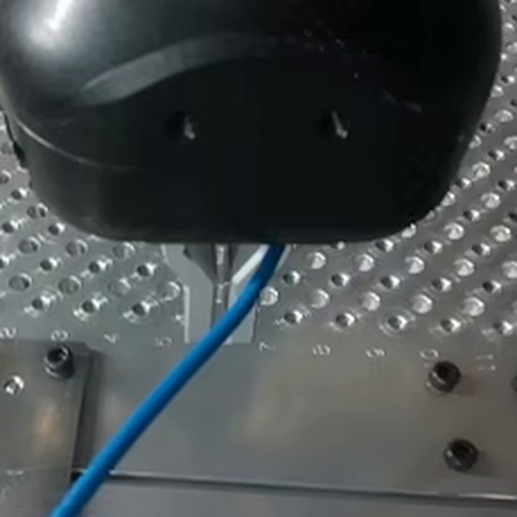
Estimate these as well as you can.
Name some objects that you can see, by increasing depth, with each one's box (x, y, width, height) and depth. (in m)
black bolt: [442, 438, 37, 34]; 0.233 m
black bolt: [45, 345, 30, 34]; 0.245 m
black bolt: [427, 361, 34, 32]; 0.252 m

